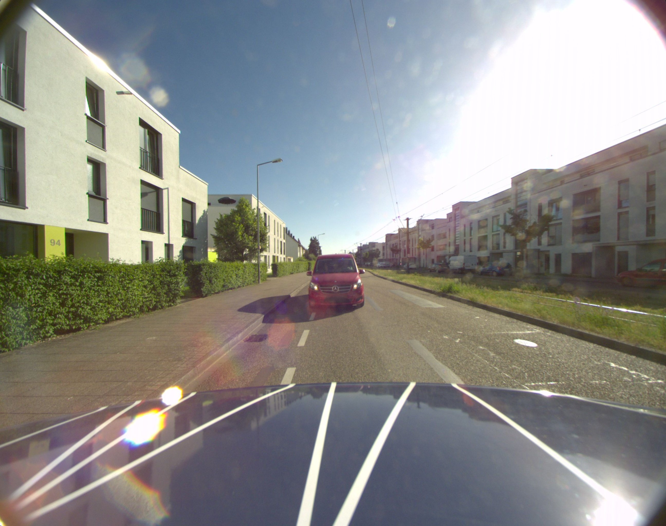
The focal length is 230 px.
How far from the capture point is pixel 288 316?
7.70 metres

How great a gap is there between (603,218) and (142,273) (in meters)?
34.3

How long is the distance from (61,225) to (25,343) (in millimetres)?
5752

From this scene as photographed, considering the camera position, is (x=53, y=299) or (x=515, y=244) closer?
(x=53, y=299)

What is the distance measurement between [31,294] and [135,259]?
7515 mm

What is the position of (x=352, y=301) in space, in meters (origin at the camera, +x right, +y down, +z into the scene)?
(0.60, 1.18, 7.75)

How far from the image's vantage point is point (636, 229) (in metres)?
19.5

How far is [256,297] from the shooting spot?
10.8 m

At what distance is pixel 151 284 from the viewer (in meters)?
6.68

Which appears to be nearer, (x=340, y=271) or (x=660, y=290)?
(x=340, y=271)

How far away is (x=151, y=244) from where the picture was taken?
11503 millimetres

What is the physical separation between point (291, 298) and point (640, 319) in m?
11.6

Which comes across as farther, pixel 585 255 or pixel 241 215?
pixel 585 255

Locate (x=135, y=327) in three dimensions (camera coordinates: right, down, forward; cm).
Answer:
(-489, 152, 574)

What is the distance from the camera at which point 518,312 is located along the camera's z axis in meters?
6.07

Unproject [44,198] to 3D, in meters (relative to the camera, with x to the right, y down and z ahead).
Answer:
(-8.90, -2.05, 7.18)

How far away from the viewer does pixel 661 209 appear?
59.0 feet

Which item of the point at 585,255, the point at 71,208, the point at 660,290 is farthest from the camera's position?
the point at 585,255

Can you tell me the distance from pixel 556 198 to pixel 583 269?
8.43 meters

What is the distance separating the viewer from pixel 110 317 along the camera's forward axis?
18.3 ft

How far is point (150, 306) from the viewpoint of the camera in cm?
684

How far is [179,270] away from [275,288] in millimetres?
6659

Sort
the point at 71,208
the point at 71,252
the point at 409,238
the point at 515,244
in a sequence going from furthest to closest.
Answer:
the point at 409,238, the point at 515,244, the point at 71,252, the point at 71,208
